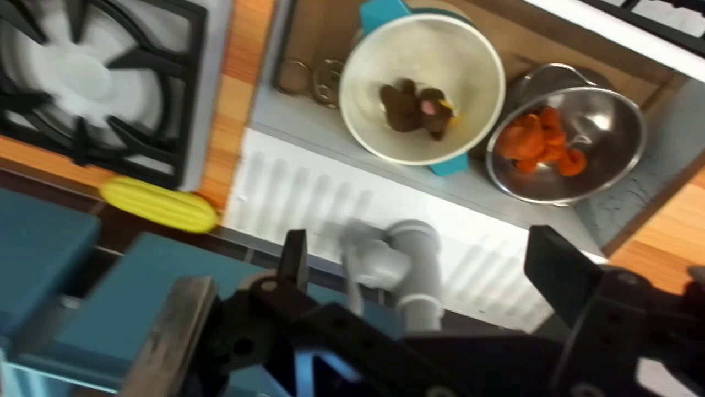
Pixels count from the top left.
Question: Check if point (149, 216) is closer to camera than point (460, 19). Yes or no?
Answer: no

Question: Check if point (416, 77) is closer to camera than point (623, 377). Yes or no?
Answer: no

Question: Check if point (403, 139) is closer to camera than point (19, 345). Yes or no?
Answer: no

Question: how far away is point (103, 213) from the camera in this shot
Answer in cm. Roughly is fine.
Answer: about 34 cm

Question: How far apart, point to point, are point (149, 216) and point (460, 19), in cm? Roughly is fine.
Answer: about 29 cm

